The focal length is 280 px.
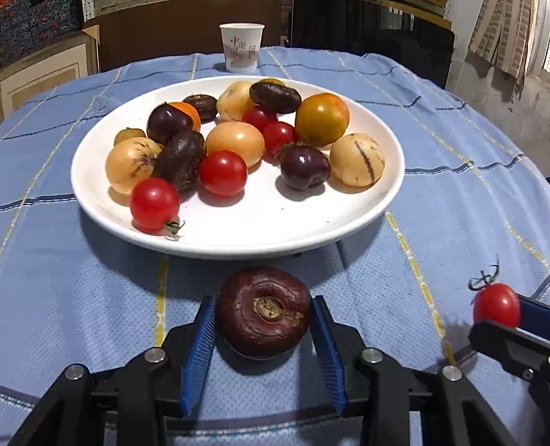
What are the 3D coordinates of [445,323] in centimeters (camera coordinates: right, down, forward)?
(10.4, 6.0, 13.6)

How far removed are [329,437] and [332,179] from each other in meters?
0.166

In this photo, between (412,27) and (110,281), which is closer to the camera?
(110,281)

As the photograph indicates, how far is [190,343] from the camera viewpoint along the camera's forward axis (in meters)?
0.083

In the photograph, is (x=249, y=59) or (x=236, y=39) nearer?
(x=236, y=39)

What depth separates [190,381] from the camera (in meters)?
0.069

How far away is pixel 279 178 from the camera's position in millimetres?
198

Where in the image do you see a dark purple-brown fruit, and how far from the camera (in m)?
[264, 313], 0.108 m

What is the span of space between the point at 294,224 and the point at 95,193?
129mm

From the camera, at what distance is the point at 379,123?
8.73 inches

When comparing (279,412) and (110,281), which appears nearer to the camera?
(279,412)

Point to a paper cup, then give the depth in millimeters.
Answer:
(242,47), 374 millimeters

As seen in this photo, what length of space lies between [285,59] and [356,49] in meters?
2.403

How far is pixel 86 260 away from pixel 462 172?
357 mm

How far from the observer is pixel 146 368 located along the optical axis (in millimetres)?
67

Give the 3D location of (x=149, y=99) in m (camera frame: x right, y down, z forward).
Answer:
(-0.127, -0.130, 0.243)

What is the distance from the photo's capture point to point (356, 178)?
7.09 inches

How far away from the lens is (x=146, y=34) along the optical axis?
2.930 ft

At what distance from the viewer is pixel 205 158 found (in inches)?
6.50

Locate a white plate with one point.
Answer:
(239, 245)
